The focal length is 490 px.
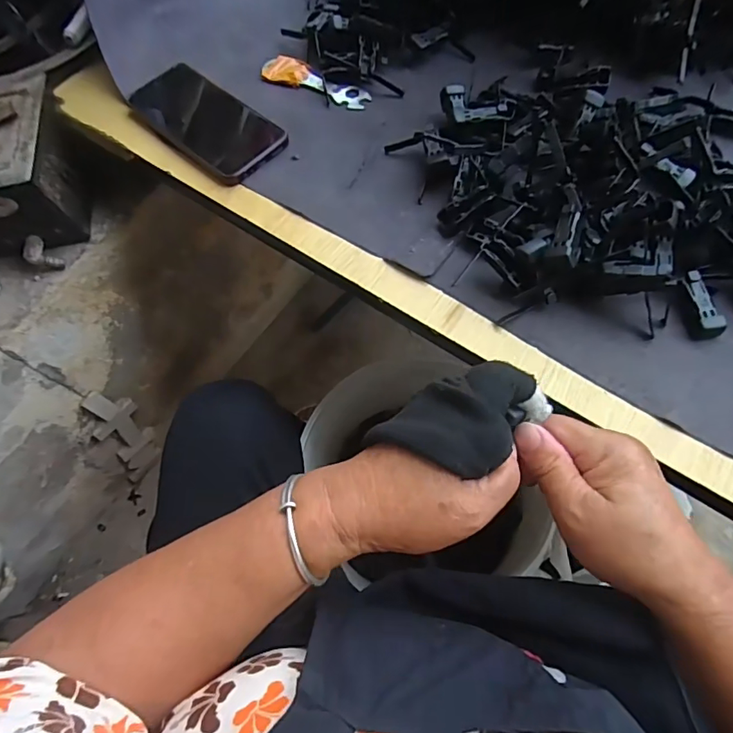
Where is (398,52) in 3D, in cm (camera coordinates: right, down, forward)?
(3.3, -32.1, 49.9)

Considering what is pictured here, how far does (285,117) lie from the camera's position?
0.477m

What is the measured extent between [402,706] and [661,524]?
0.148 m

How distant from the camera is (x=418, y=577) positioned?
17.10 inches

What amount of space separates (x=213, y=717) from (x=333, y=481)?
4.53 inches

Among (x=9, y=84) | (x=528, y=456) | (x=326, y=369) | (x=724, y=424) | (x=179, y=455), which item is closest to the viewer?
(x=528, y=456)

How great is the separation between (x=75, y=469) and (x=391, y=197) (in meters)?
0.623

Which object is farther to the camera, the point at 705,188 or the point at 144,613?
the point at 705,188

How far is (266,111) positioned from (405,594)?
47.3 cm

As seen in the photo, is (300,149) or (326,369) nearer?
(300,149)

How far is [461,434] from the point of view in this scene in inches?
9.25

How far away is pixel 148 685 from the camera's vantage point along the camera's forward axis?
0.241 metres

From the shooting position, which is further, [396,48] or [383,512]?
[396,48]

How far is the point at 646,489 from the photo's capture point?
24.0 centimetres

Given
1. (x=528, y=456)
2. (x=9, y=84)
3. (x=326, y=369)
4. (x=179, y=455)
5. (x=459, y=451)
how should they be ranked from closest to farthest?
(x=459, y=451) → (x=528, y=456) → (x=179, y=455) → (x=9, y=84) → (x=326, y=369)

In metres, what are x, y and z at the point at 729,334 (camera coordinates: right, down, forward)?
(0.266, -0.023, 0.358)

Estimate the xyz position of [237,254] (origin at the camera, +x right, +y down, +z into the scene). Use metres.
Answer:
(-0.204, -0.176, 0.773)

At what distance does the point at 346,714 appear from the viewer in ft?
0.677

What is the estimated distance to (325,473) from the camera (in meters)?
0.262

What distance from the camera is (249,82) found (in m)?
0.503

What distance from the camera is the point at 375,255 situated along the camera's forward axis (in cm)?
40.5

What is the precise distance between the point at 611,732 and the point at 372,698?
97 mm

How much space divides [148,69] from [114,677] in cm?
53.9
